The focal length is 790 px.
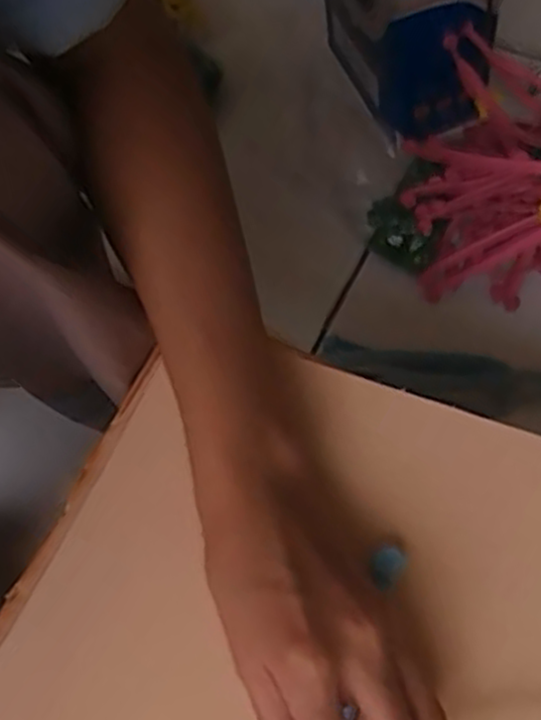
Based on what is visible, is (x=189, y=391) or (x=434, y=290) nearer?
(x=189, y=391)

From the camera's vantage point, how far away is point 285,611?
282mm

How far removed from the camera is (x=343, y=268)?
2.175ft

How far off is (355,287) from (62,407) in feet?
0.854

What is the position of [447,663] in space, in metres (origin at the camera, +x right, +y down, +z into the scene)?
(0.072, 0.123, 0.318)

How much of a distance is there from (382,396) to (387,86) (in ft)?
1.355

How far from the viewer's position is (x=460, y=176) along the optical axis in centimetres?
63.1

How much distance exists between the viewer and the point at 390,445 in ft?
1.166

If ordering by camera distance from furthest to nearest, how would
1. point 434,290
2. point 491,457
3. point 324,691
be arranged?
point 434,290 > point 491,457 > point 324,691

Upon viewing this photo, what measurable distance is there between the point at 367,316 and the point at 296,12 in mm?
358

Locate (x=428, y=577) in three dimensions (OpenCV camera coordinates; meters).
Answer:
(0.067, 0.092, 0.331)

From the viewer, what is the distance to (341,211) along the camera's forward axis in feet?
2.097

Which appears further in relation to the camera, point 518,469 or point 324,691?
point 518,469

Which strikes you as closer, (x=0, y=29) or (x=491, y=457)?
(x=0, y=29)

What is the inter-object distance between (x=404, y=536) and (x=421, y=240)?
35.2cm

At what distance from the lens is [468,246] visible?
64.4 cm

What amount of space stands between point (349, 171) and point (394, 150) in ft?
0.149

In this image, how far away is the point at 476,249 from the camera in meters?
0.640

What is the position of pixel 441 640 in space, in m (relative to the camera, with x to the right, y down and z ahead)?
(0.071, 0.115, 0.322)

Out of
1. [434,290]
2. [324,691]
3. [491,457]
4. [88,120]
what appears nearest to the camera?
[324,691]

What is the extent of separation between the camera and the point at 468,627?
0.321m

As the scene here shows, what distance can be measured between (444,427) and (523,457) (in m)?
0.038

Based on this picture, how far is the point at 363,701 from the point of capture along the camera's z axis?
0.901ft
